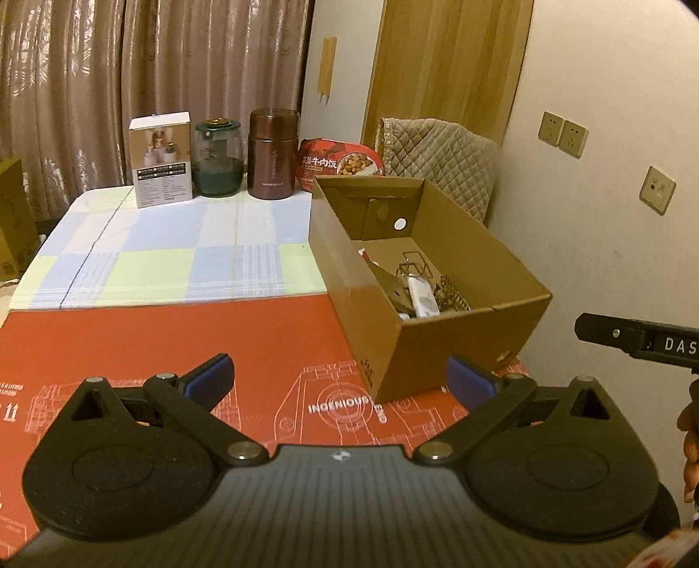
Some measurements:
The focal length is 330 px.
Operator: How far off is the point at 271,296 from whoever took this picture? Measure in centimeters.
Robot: 46.4 cm
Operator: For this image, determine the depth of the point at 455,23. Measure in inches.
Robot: 25.3 in
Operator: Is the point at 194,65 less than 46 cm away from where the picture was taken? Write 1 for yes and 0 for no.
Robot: 0
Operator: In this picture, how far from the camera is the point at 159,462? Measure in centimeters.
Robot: 5.0 cm
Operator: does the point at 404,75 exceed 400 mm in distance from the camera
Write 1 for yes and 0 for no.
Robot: 1
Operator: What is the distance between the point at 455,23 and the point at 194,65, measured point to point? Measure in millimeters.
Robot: 1151 mm
